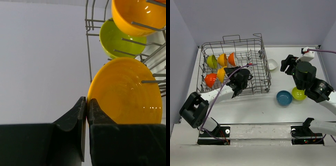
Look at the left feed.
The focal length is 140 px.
Measured against the claw, the orange-yellow bowl at pixel (x=124, y=91) lies right.
Along where the gripper points, the separation between its tips and the orange-yellow bowl at pixel (x=124, y=91) is 3 centimeters.
